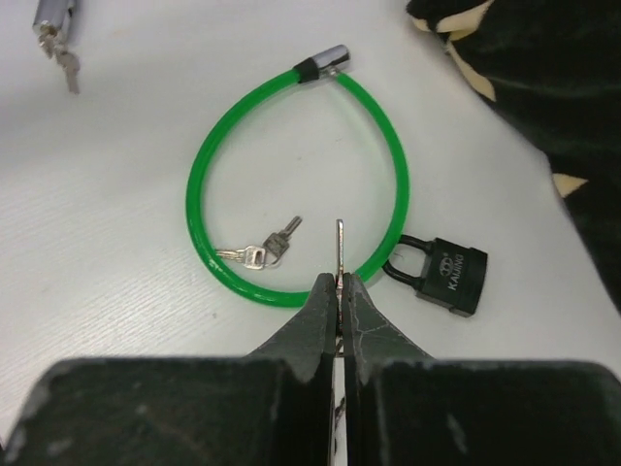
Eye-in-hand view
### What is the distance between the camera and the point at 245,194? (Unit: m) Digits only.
0.363

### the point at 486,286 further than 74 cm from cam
No

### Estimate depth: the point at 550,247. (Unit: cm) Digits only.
38.2

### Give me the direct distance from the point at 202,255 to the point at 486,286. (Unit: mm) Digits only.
243

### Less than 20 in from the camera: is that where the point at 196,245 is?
Yes

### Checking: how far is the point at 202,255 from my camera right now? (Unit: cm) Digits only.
33.2

